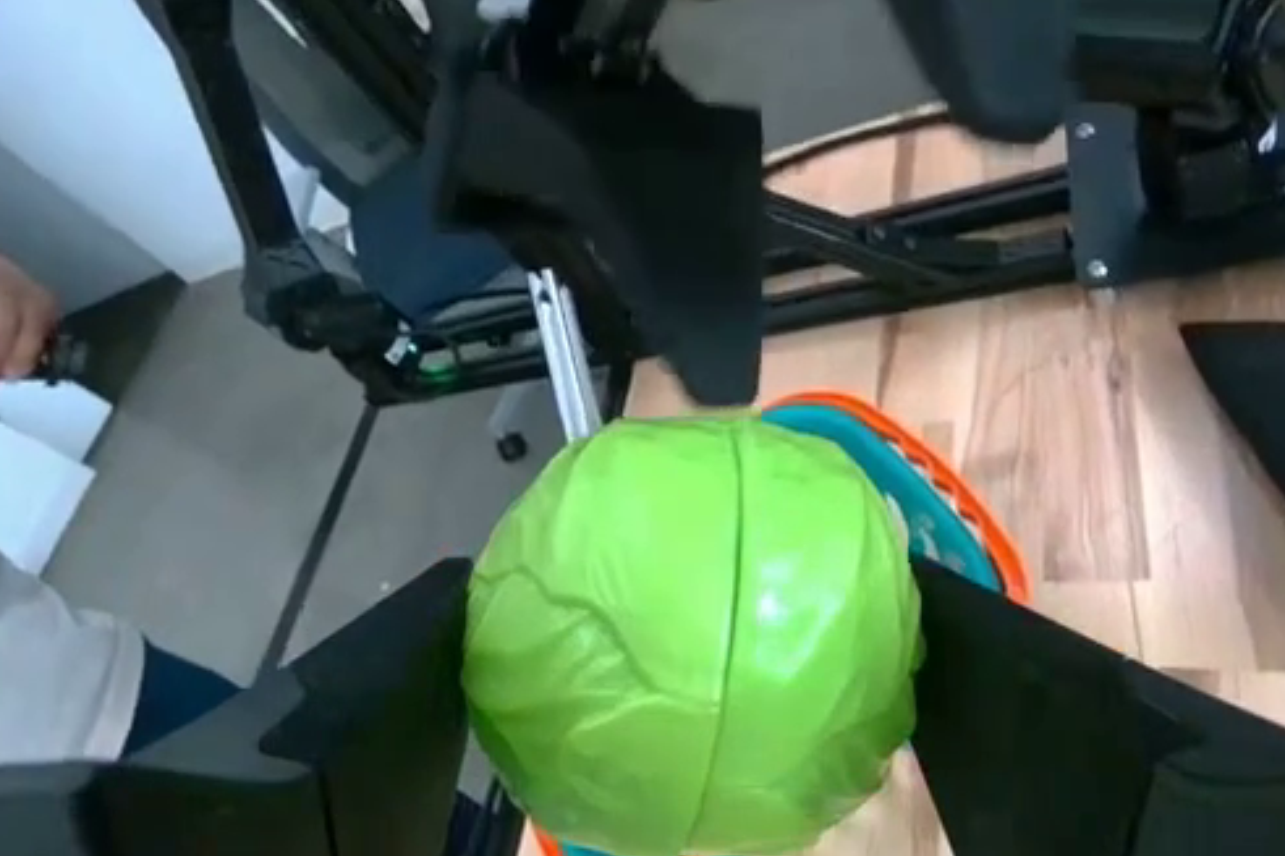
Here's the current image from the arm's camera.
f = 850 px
* **width of the green toy cabbage in scene:** 5 cm.
